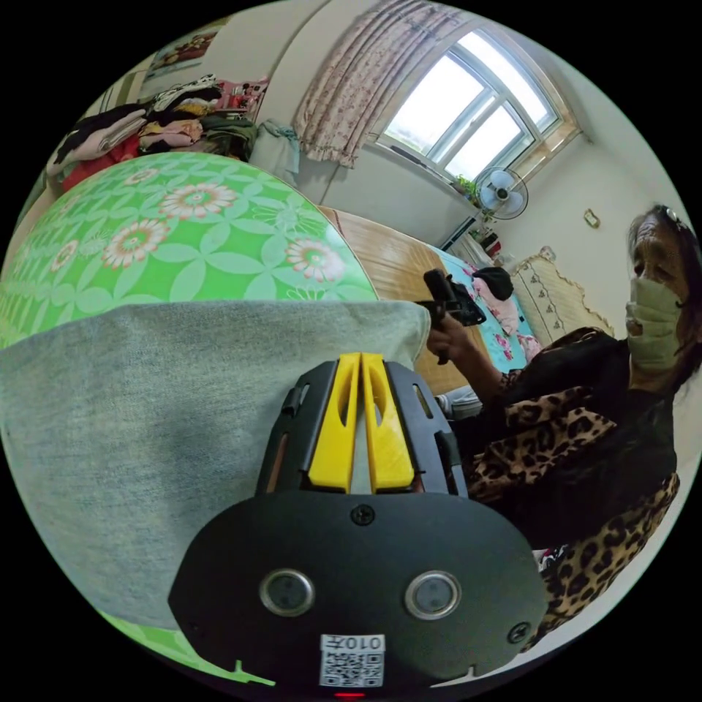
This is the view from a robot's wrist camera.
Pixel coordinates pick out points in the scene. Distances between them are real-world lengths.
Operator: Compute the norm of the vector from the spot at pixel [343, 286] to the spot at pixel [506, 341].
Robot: About 149.4 cm apart.
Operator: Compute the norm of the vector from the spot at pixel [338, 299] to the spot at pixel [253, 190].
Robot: About 28.8 cm apart.
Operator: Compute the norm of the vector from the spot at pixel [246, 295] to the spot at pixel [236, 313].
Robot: About 4.5 cm apart.
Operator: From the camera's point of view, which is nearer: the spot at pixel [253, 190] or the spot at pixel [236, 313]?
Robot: I'd say the spot at pixel [236, 313].
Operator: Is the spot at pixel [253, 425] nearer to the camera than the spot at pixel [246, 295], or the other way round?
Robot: The spot at pixel [253, 425], it seems.
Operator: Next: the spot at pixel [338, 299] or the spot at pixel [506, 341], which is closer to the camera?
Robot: The spot at pixel [338, 299], it seems.
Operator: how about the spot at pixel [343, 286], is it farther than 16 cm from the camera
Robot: yes
